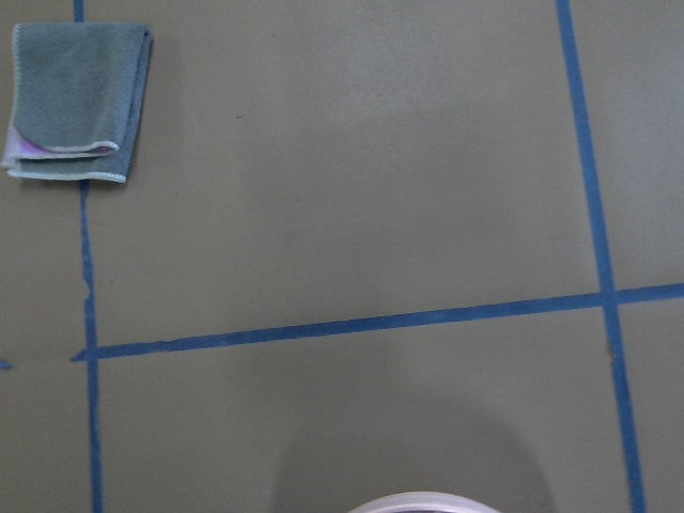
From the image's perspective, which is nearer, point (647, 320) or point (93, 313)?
point (647, 320)

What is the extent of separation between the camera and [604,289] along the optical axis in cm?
35.7

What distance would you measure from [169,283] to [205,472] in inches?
5.96

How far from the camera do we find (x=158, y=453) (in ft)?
1.282

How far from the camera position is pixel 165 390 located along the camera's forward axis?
39.5cm

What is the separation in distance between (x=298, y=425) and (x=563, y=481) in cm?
19.5

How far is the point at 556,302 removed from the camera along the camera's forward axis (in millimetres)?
361

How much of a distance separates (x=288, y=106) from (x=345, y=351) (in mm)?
201

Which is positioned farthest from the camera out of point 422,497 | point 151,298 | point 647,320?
point 151,298

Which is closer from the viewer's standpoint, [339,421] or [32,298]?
[339,421]

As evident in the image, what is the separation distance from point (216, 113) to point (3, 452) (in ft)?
1.093

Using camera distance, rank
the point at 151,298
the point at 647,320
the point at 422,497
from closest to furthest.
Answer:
1. the point at 422,497
2. the point at 647,320
3. the point at 151,298

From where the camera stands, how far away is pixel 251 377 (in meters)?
0.386

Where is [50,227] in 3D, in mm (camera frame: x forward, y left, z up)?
(421, 250, 24)

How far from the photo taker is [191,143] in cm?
41.0

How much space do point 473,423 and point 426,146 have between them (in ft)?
0.691

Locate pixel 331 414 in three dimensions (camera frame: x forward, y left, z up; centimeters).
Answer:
(37.6, 0.9, -12.1)

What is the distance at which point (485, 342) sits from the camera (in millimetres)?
365

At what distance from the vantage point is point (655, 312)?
351mm

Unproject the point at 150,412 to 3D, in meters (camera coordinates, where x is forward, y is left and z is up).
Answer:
(0.395, 0.154, -0.126)

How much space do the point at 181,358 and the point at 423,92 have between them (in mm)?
285

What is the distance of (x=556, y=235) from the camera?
365 mm
